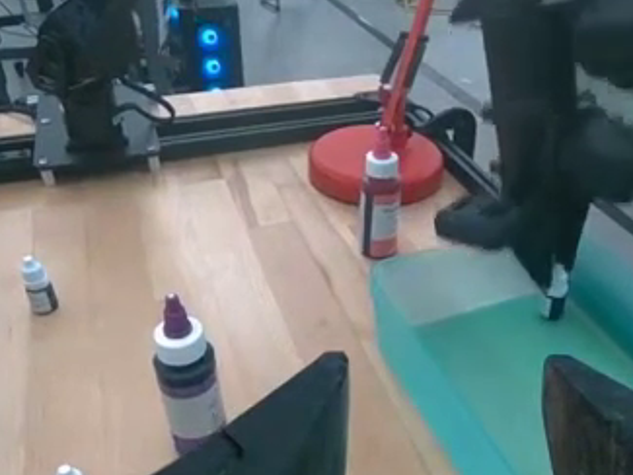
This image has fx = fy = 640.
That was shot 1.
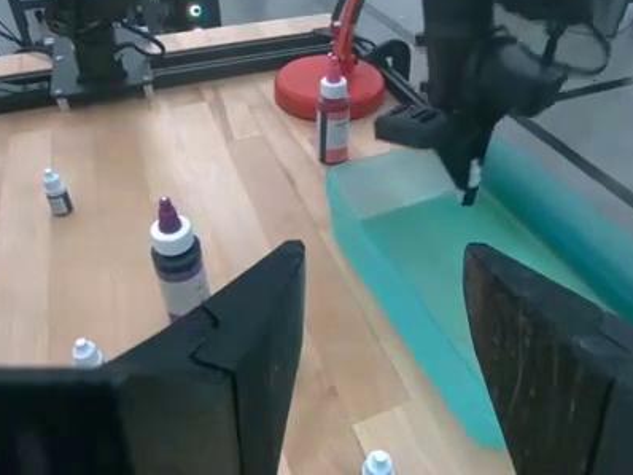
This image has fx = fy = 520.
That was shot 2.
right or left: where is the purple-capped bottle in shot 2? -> Left.
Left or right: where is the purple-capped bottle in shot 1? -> Left.
